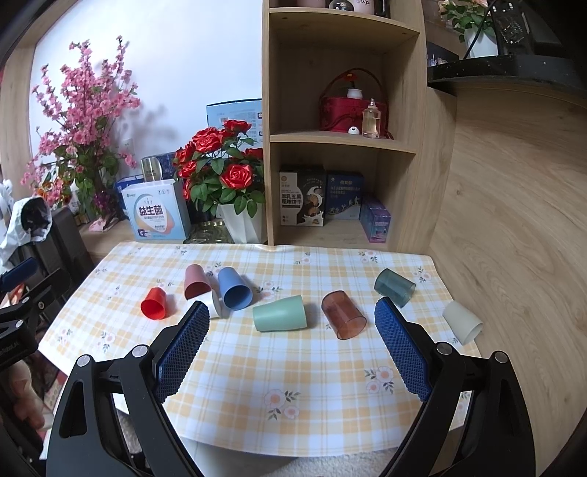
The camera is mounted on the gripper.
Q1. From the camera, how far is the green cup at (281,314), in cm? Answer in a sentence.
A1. The distance from the camera to the green cup at (281,314) is 44.0 cm.

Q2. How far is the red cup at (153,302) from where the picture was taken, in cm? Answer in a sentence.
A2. The red cup at (153,302) lies at roughly 49.0 cm from the camera.

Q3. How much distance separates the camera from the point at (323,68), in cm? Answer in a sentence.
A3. In camera coordinates, the point at (323,68) has a depth of 68.5 cm.

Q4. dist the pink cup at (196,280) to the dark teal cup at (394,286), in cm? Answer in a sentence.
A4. In the real scene, the pink cup at (196,280) and the dark teal cup at (394,286) are separated by 47.6 cm, point to point.

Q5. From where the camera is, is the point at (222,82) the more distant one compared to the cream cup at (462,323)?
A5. yes

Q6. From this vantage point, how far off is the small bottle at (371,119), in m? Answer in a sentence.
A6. The distance between the lens and the small bottle at (371,119) is 0.574 m.

